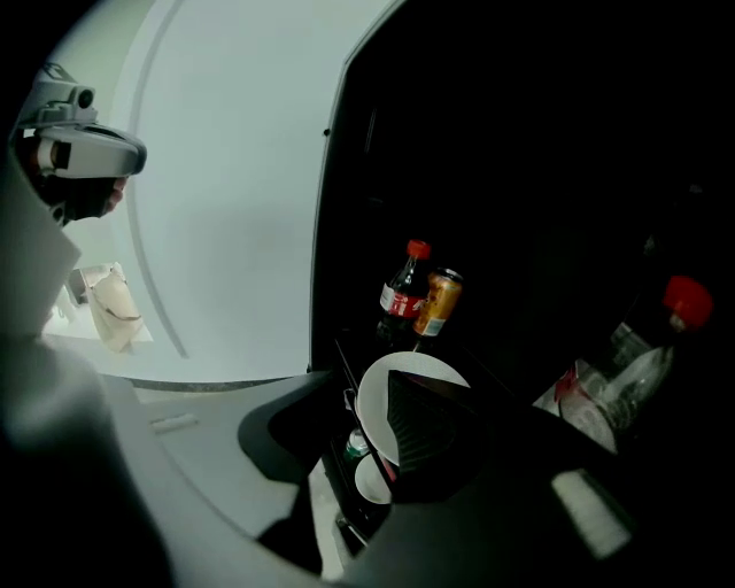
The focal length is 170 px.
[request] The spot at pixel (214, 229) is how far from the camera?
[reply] approx. 35.9 cm
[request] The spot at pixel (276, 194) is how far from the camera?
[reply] approx. 38.4 cm
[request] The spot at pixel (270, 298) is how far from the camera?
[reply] approx. 52.6 cm
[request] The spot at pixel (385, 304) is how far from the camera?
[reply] approx. 22.3 cm
